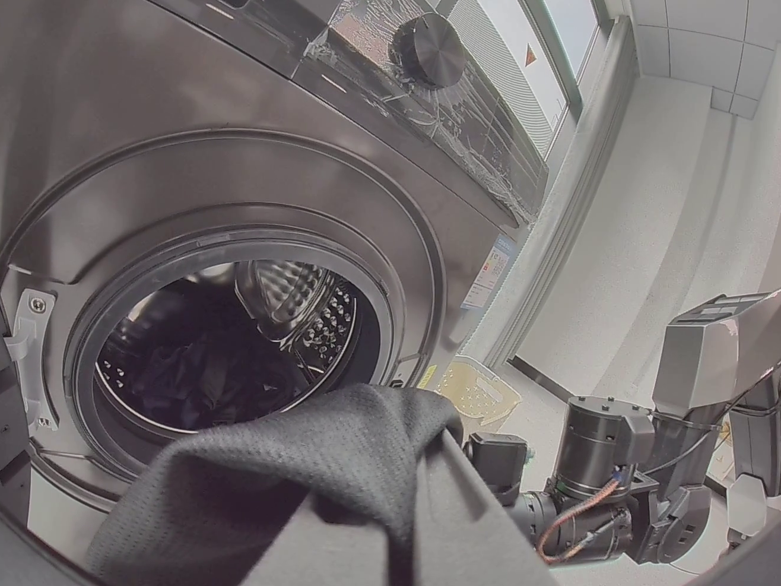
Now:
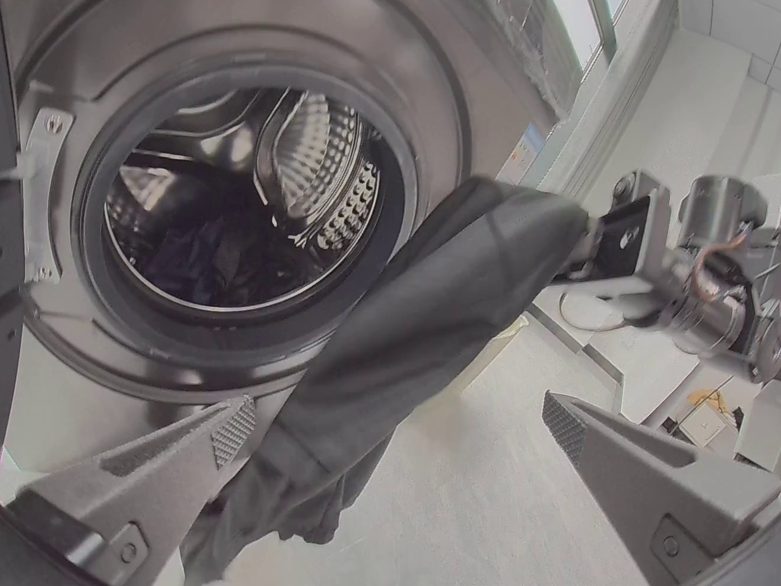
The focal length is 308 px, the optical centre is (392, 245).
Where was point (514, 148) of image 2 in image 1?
[486, 260]
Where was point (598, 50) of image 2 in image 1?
[565, 111]
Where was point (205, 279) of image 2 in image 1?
[192, 399]
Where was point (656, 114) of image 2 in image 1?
[627, 165]
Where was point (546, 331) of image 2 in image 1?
[545, 393]
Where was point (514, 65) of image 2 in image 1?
[478, 189]
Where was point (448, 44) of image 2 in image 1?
[410, 188]
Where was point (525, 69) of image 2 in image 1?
[489, 190]
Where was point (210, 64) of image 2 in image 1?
[179, 247]
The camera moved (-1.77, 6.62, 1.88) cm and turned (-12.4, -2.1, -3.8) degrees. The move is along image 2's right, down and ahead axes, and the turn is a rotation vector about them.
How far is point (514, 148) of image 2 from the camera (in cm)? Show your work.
Match in image 1: (486, 260)
Lens distortion: too large to triangulate
Depth ≈ 36.5 cm
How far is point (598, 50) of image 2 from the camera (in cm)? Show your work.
Match in image 1: (565, 111)
Lens distortion: too large to triangulate
Depth ≈ 162.7 cm
